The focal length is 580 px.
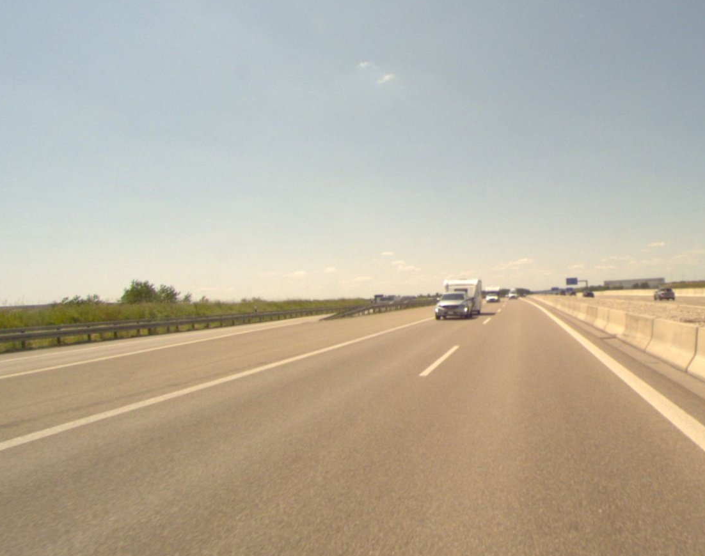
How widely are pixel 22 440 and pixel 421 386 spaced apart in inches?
212

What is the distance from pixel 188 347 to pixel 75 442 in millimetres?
13993

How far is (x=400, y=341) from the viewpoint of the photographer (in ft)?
65.4

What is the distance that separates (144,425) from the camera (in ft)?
29.1

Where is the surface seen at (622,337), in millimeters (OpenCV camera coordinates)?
(7881, 1740, 15558)

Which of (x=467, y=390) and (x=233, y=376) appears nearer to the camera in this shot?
(x=467, y=390)

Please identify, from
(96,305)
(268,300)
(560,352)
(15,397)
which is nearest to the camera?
(15,397)

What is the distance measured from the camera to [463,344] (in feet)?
59.4

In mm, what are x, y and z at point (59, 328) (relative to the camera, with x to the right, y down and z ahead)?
(-11961, 2302, 30304)

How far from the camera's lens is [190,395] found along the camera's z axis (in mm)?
11305

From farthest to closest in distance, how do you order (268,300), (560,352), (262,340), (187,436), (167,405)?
(268,300)
(262,340)
(560,352)
(167,405)
(187,436)

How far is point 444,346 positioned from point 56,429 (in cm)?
1072

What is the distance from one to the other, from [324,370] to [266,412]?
446 centimetres

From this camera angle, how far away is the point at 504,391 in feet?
30.4

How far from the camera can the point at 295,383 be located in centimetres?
1190

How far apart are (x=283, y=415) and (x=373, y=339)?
12934 mm

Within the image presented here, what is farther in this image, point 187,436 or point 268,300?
point 268,300

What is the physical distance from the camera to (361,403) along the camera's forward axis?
930cm

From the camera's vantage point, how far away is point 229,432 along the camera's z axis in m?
7.92

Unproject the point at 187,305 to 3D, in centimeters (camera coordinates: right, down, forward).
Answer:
(-1107, 211, 4844)

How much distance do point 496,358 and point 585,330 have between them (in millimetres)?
8956

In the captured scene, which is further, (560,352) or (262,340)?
(262,340)

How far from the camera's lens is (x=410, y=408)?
8478 millimetres
